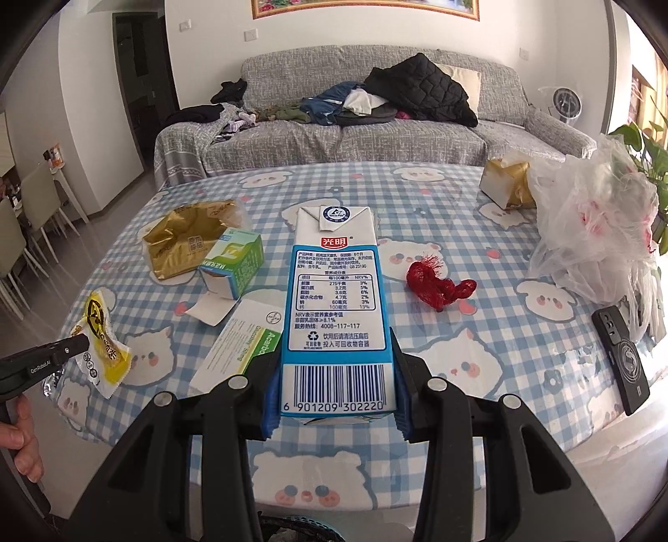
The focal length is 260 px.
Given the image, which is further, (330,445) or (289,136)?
(289,136)

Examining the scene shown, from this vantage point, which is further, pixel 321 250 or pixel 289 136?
pixel 289 136

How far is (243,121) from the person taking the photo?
1.131 meters

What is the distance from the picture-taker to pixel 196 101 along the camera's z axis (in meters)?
1.418

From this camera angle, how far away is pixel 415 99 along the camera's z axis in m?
1.000

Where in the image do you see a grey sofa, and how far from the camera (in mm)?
[376,138], 937 mm

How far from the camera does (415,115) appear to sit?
1053 mm

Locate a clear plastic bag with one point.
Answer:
[593,234]

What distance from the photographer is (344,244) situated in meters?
0.123

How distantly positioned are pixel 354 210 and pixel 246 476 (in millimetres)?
128

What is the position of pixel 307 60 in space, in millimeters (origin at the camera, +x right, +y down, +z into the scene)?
(-203, -1297, 1173)

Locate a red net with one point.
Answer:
(439, 285)

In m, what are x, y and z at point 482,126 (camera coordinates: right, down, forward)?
(0.782, -0.797, 1.093)

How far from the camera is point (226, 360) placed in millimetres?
207

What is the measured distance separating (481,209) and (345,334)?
42.3cm

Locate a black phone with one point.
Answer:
(623, 359)

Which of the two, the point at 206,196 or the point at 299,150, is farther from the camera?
the point at 299,150

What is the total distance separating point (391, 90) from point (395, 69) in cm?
12.1

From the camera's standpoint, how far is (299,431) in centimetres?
18.4

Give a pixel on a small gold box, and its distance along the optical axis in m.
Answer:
(507,186), 0.378 m

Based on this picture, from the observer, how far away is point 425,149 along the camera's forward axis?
0.958m

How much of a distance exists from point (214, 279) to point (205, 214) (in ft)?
0.345
